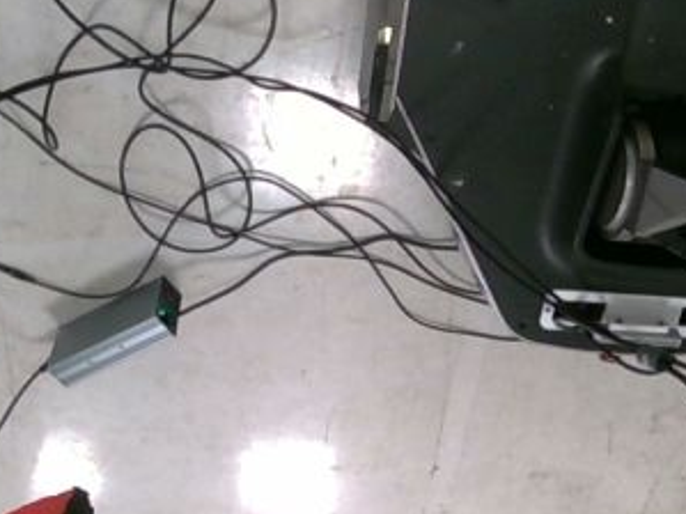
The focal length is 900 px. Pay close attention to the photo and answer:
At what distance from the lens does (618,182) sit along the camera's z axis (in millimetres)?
865

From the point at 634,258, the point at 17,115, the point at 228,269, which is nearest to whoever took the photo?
the point at 634,258

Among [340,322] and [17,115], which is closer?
[17,115]

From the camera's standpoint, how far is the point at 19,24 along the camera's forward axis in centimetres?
111.8

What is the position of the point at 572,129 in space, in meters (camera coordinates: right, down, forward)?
(0.226, -0.124, 0.890)

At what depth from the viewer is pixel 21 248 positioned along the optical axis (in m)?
1.318

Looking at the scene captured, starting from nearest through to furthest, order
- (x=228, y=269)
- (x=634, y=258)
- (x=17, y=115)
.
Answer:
1. (x=634, y=258)
2. (x=17, y=115)
3. (x=228, y=269)

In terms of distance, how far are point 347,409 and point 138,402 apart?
1.174ft

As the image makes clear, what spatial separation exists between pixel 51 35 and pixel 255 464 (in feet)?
2.763

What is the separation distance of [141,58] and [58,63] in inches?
4.15

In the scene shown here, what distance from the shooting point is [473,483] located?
1.673m

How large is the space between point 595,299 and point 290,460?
31.29 inches

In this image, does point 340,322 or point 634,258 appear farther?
point 340,322

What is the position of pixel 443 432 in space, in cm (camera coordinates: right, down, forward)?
(18.1, 31.7, 158.6)

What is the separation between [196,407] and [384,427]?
332 mm

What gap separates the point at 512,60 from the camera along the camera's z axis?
864 millimetres

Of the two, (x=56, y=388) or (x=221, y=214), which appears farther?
(x=56, y=388)

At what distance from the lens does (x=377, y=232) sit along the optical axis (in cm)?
132.7

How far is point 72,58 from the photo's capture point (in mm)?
1146

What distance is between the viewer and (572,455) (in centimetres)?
163.3

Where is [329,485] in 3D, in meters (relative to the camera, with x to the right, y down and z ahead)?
(-0.026, 0.431, 1.657)

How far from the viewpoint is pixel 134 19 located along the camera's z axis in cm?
112.1

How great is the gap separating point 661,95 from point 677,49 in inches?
1.78
